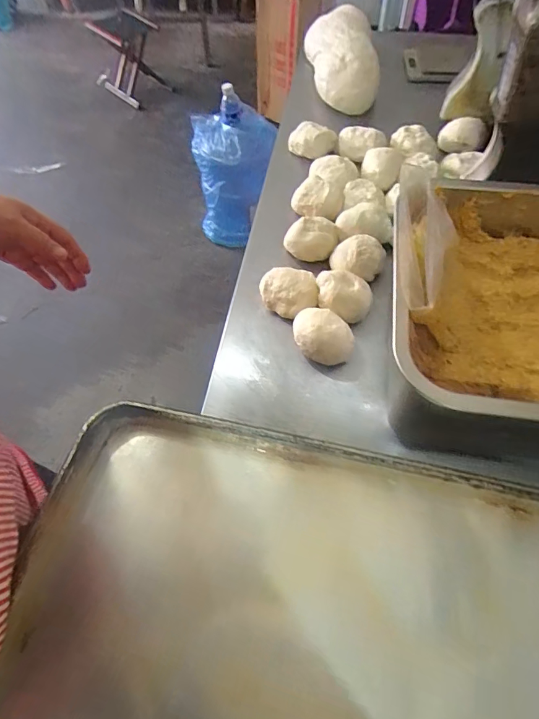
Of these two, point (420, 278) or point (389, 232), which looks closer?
point (420, 278)

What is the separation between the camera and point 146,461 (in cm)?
41.3

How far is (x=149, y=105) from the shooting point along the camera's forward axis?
209.8 centimetres

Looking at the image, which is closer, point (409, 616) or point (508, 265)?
point (409, 616)

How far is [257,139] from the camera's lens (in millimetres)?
1349

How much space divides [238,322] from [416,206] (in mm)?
265

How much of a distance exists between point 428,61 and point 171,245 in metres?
1.210

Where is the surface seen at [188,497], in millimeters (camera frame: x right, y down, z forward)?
(-76, 129, 397)

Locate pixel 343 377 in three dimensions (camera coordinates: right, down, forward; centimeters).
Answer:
(8.8, 2.2, 50.1)

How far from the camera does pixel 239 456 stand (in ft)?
1.328

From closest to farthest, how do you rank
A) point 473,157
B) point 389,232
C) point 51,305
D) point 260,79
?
point 389,232, point 473,157, point 51,305, point 260,79

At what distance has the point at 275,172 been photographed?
742 millimetres

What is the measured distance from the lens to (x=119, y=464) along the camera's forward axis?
0.412 meters

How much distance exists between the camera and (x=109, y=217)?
1.965 metres

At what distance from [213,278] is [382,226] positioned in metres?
1.069

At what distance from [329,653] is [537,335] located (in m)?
0.367

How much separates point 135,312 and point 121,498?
1278mm

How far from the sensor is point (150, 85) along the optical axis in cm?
212.2

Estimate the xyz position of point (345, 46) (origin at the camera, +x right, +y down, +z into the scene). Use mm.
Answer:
(134, -551, 751)

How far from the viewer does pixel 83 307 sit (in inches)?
62.52

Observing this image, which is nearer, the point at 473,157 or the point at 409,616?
the point at 409,616

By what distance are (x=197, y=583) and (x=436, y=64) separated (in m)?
0.928

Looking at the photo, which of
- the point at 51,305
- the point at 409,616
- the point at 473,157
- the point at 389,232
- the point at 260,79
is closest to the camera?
the point at 409,616
